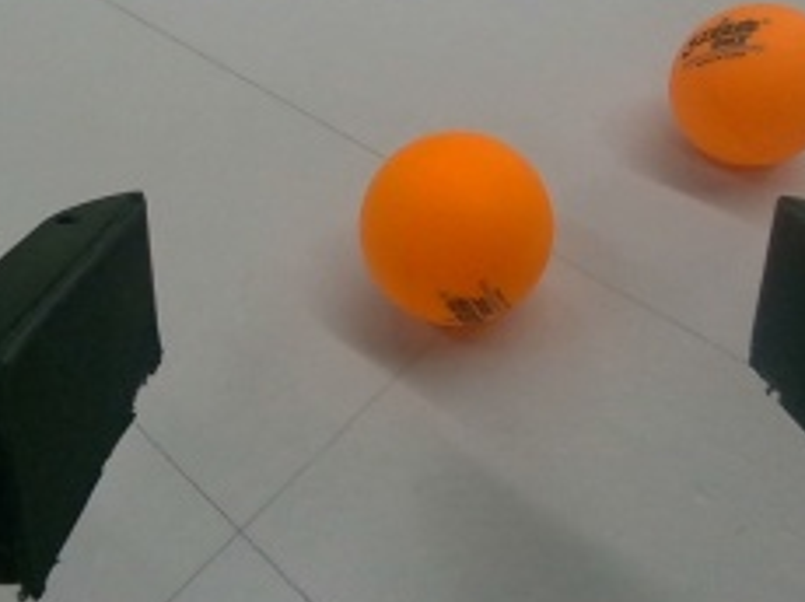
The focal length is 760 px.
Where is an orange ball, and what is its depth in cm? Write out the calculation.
Location: (453, 211)
Edges: (362, 229), (551, 229)
Apparent span = 551 - 362 = 189 px
Actual span ~ 3.8 cm
Depth = focal length * actual span / apparent span = 760 * 3.8 / 189 = 15.3 cm
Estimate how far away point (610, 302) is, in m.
0.171
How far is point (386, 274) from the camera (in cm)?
15.3
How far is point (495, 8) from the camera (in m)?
0.261
